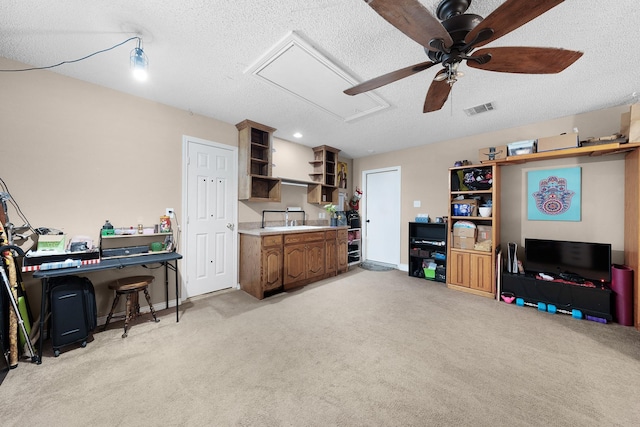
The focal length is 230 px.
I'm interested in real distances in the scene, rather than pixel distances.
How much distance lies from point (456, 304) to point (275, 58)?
3.55m

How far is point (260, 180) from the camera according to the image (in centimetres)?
386

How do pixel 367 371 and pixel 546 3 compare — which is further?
pixel 367 371

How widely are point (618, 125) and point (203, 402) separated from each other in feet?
17.2

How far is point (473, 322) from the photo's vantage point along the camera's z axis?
8.54 ft

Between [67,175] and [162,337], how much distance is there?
6.18ft

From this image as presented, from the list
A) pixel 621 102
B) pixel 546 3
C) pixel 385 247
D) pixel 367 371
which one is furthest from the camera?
pixel 385 247

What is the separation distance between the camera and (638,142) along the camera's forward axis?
2463 millimetres

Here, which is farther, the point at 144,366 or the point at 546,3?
the point at 144,366

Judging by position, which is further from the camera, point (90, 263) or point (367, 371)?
point (90, 263)

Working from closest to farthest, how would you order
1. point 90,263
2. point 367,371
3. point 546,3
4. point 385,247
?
point 546,3, point 367,371, point 90,263, point 385,247

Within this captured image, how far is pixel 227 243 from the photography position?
3.55 meters

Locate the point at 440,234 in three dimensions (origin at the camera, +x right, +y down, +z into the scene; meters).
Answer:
(2.19, 0.38, 4.23)

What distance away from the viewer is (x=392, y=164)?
506 centimetres

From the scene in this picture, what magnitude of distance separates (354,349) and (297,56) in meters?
2.60

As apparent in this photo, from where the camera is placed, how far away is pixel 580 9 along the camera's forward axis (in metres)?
1.51

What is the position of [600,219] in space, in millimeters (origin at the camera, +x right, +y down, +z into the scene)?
(3626, 78, 3002)

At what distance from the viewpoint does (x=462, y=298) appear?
10.9 feet

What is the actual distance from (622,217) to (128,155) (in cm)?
602

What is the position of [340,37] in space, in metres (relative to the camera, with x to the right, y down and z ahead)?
(0.16, -1.34, 1.77)

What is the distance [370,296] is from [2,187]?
404 cm

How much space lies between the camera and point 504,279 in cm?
321

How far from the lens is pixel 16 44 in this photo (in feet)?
6.18
